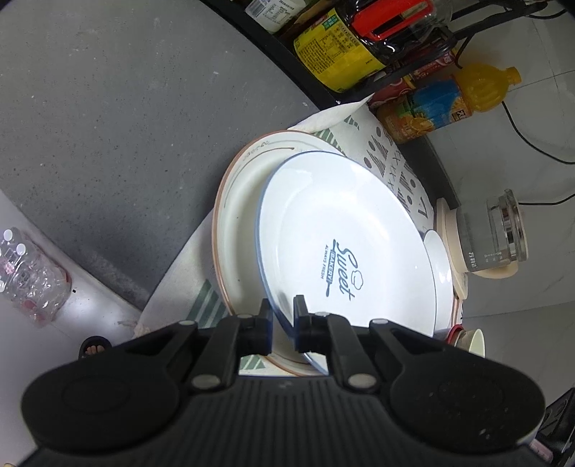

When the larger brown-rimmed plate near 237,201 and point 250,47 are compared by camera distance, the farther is point 250,47.
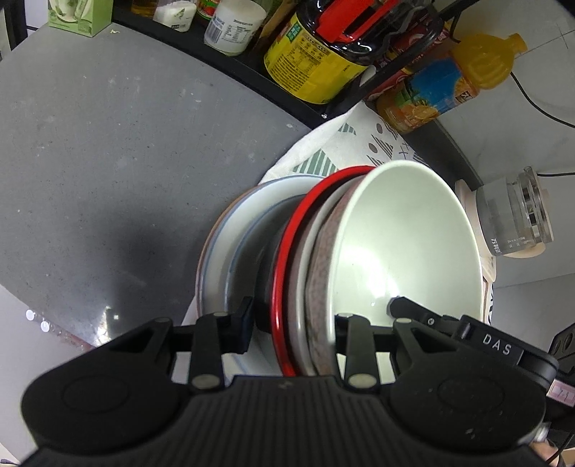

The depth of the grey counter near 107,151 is one hundred eighty-four millimetres.
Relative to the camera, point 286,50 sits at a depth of two hundred twenty millimetres.
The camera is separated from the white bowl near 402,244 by two hundred one millimetres.
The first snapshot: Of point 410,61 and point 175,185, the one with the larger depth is point 410,61.
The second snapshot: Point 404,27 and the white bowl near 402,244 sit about two hundred ten millimetres from each other.
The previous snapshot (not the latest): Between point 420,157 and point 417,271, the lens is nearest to point 417,271.
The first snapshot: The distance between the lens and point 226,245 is one hundred fifty-five millimetres.
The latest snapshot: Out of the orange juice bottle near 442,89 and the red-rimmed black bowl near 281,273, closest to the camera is the red-rimmed black bowl.
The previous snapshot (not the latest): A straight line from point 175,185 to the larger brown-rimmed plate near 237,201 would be fifty millimetres long.
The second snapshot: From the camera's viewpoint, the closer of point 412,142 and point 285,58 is point 285,58.
